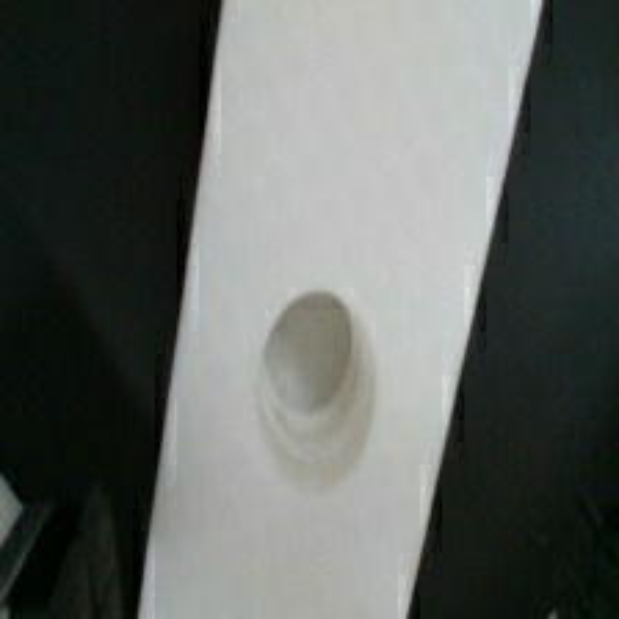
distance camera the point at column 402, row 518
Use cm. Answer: 9.6
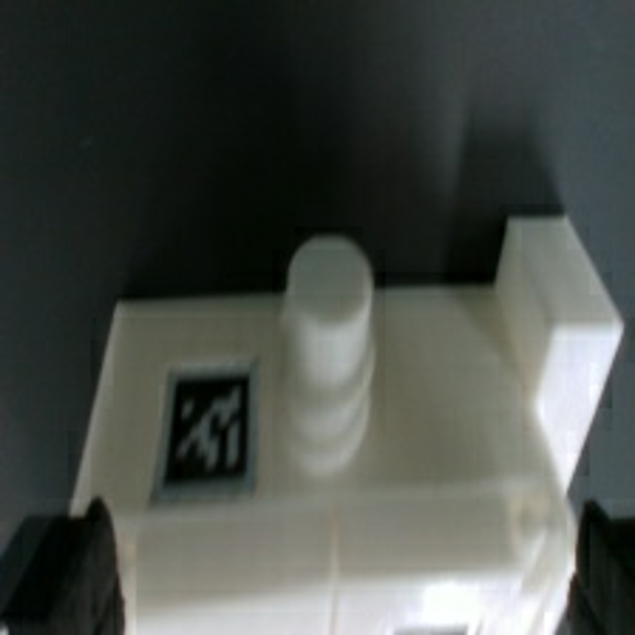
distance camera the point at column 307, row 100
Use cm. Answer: 12.2
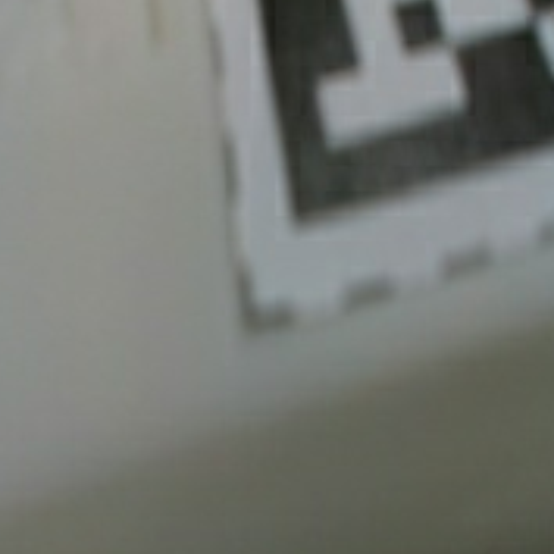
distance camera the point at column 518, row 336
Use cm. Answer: 2.3
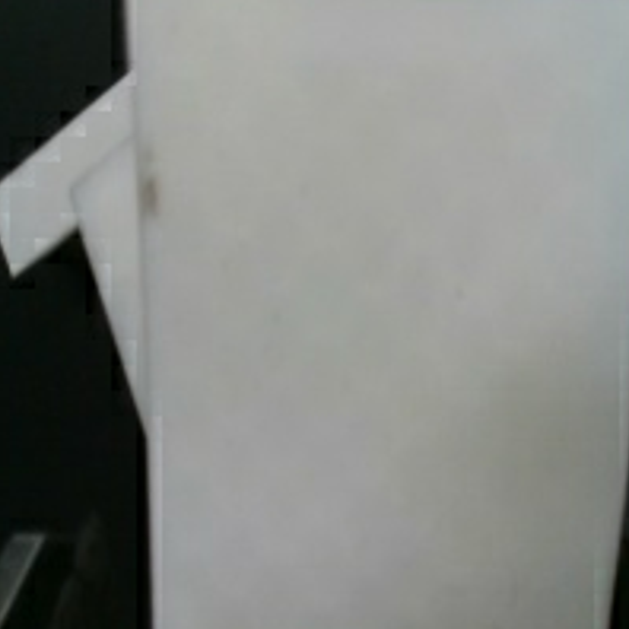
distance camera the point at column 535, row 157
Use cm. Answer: 6.2
